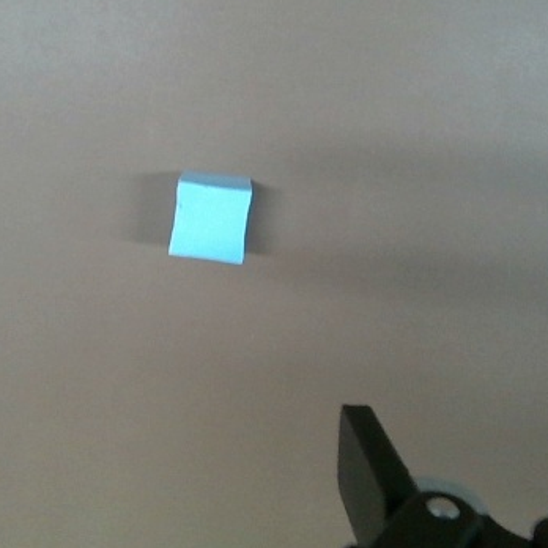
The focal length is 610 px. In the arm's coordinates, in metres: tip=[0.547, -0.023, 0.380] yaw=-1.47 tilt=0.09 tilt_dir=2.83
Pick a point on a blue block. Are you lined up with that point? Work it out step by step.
Blue block: pixel (213, 202)
Spot straight below the gripper: (200, 217)
Error right in the picture ≈ 0.010 m
Error up in the picture ≈ 0.012 m
Picture right, in the arm's axes = (cos(yaw), sin(yaw)) = (cos(-1.47), sin(-1.47)) = (0.101, -0.995)
Picture up, in the arm's axes = (-sin(yaw), cos(yaw)) = (0.995, 0.101)
Move = error right * picture right + error up * picture up = 0.010 * (0.101, -0.995) + 0.012 * (0.995, 0.101) = (0.013, -0.009) m
Target = tip + move = (0.547, -0.023) + (0.013, -0.009) = (0.560, -0.032) m
Distance to move = sqrt(0.013^2 + (-0.009)^2) = 0.016 m
Lined up (within 0.02 m)? 0.016 < 0.02, so yes
